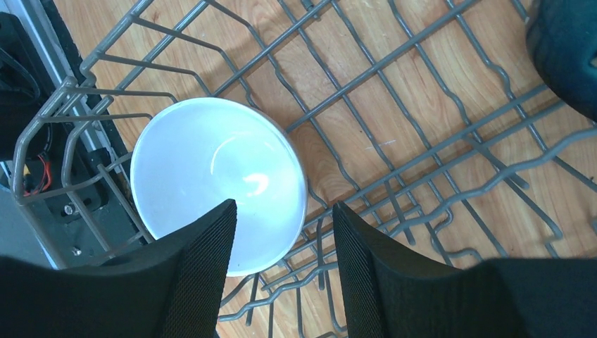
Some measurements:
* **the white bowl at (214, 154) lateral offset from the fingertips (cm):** 6 left
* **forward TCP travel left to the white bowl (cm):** 8
